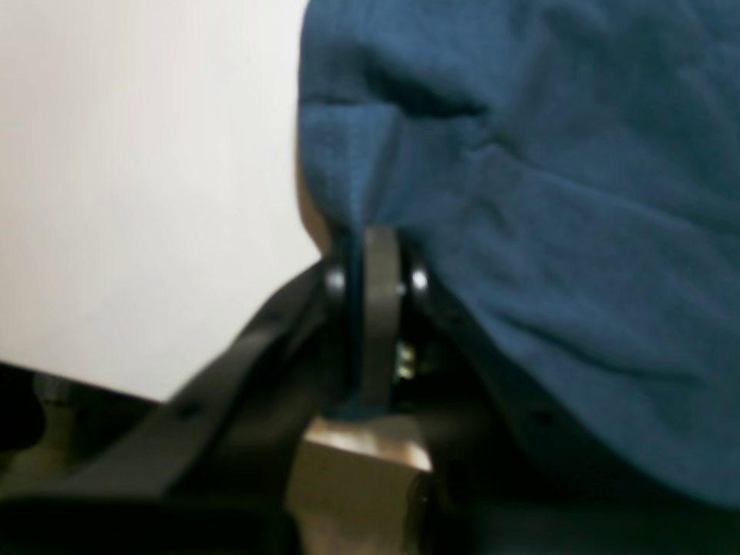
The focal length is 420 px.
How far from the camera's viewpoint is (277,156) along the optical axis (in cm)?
10.8

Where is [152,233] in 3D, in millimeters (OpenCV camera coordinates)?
(-57, -12, 108)

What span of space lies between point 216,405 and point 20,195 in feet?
0.295

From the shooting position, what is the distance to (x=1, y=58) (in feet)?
0.339

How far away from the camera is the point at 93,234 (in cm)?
10.8

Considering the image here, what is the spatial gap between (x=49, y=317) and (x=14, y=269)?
0.015m

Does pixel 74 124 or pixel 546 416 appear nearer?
pixel 546 416

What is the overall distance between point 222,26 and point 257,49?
0.033 feet

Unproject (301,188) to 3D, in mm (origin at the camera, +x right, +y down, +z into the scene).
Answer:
(-18, -23, 108)

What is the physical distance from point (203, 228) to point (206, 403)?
0.193 ft

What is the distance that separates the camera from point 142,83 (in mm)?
105

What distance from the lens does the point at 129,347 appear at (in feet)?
0.362

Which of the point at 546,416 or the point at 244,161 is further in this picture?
the point at 244,161

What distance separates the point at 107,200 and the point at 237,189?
0.111 feet

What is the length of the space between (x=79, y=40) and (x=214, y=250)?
0.203 ft

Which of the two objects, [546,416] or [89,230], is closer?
[546,416]

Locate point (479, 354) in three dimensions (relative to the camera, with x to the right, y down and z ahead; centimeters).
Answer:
(2.0, 1.4, 7.5)

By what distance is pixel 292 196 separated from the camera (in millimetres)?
109

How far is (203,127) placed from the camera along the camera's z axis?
0.107 metres

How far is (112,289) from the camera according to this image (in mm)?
109

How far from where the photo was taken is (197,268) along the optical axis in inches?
4.30
